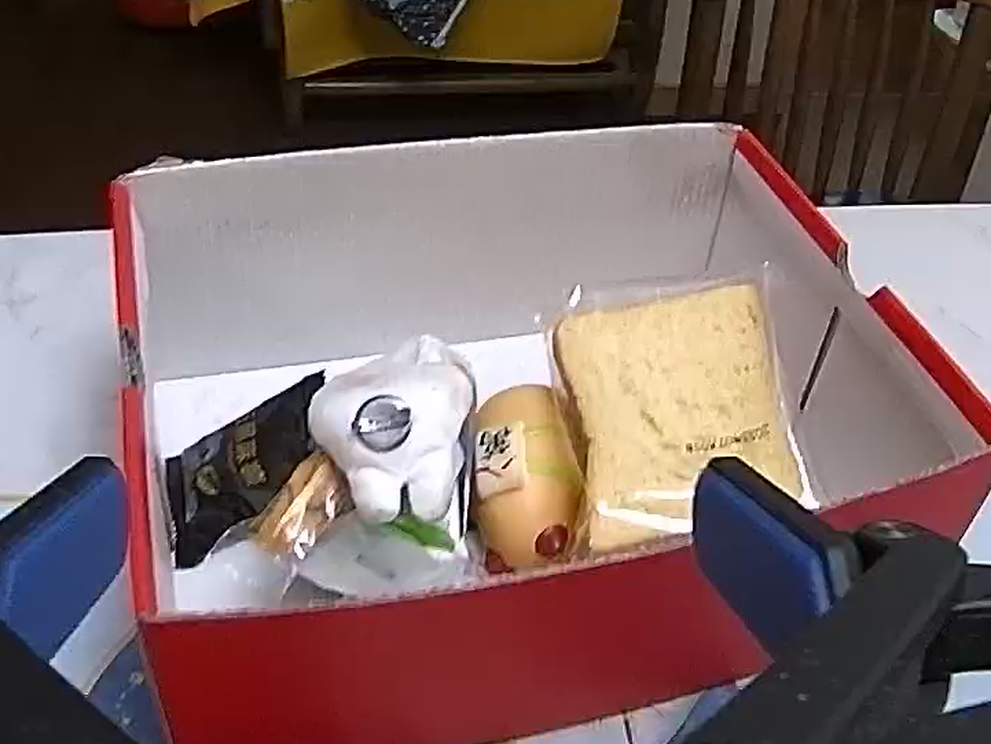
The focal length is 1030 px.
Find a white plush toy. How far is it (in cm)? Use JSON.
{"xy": [389, 417], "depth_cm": 32.8}
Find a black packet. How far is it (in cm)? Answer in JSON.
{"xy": [228, 473], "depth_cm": 36.9}
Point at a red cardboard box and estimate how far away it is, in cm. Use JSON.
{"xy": [259, 274], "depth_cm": 43.8}
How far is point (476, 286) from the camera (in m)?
0.472
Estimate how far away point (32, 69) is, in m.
2.323
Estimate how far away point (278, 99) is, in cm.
219.1
